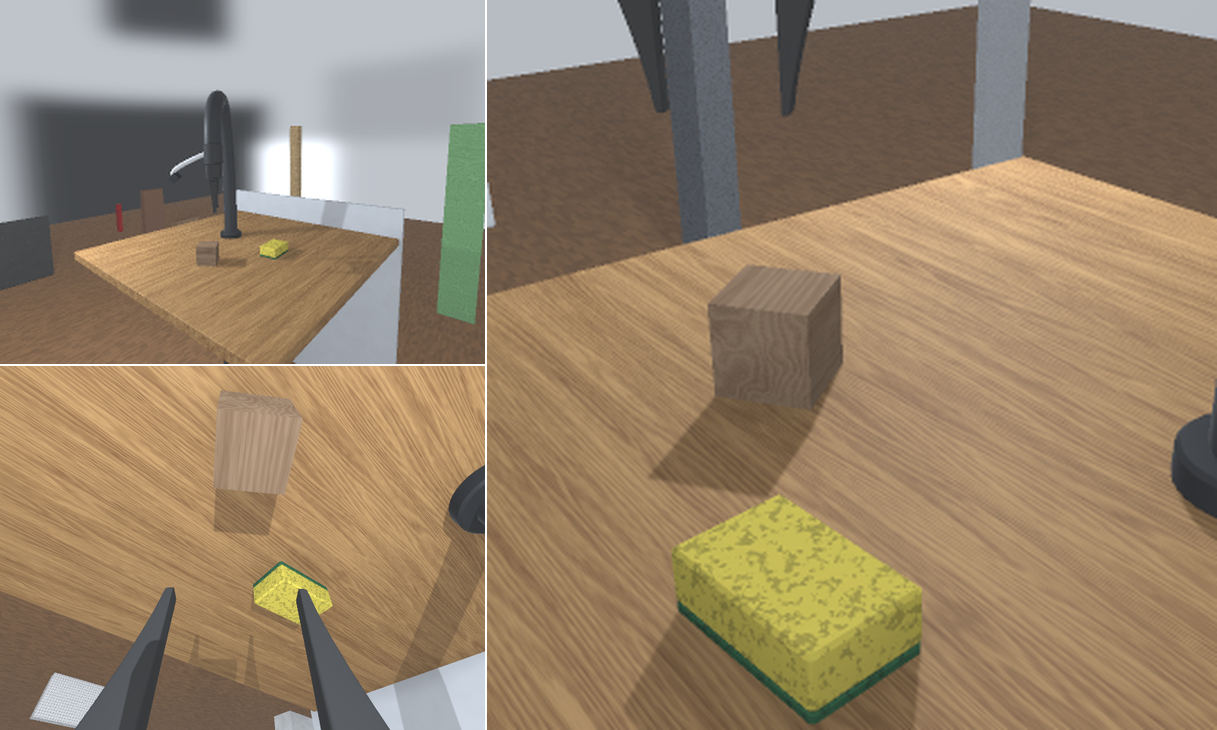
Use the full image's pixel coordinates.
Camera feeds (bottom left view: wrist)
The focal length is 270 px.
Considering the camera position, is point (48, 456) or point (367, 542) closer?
point (48, 456)

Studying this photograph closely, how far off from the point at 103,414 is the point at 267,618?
14.33 inches

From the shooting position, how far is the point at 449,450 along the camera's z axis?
0.910 feet

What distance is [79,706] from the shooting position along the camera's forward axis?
2.215 metres

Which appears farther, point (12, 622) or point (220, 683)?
point (220, 683)

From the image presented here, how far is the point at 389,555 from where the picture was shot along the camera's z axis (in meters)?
0.370

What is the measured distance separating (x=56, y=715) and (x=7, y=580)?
236.4cm

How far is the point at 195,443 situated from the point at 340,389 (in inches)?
5.57

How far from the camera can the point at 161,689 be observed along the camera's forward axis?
2498 millimetres

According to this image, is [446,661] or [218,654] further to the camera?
[446,661]

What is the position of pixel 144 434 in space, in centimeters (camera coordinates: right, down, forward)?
(-9.4, -10.9, 26.2)

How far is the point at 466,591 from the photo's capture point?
424 millimetres

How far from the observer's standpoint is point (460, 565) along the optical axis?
0.386 m

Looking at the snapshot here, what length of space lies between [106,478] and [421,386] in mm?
315

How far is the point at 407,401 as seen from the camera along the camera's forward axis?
247 millimetres

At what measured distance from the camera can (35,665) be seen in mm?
2161

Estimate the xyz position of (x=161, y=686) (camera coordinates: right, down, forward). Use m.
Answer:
(-0.727, 1.246, 2.446)
